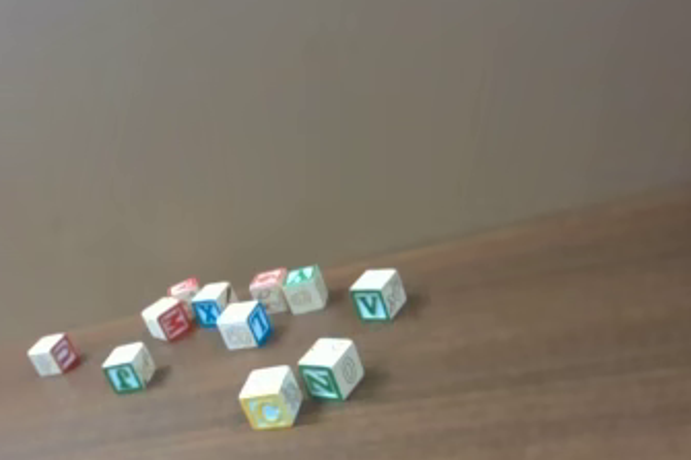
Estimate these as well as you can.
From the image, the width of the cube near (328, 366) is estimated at 44 millimetres.
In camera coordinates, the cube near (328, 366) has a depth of 441 millimetres.
